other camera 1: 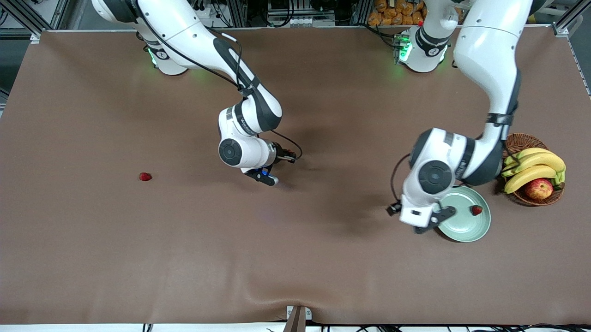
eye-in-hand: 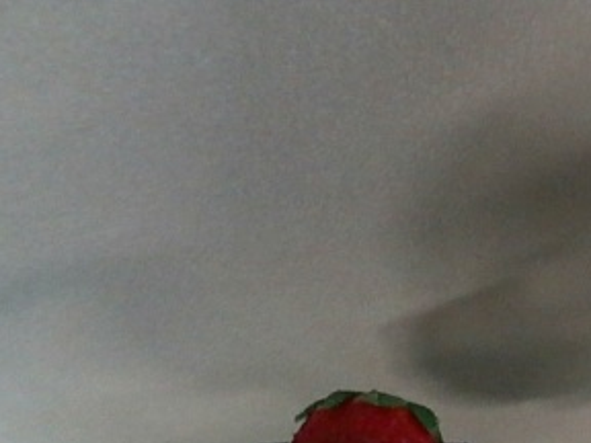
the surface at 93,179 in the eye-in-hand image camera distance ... 17.6 centimeters
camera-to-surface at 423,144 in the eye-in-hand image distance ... 14.5 centimeters
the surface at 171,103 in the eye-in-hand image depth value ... 15.8 centimeters
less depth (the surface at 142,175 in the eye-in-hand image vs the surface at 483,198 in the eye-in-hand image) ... the surface at 483,198 in the eye-in-hand image
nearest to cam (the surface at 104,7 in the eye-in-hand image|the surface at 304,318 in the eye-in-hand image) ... the surface at 104,7 in the eye-in-hand image
